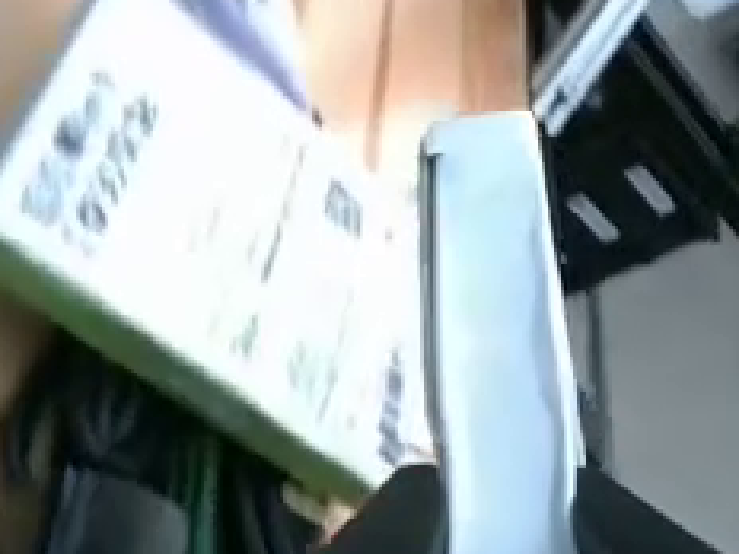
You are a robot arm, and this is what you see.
How far is the packet at pixel (495,405) from me, looking through this camera?

Close to 10.2 cm.

How far off is pixel (336,170) from whoever took this picture?

26.6 cm.

How far off is pixel (364,11) from whoever took this picture?

About 42.1 cm from the camera.

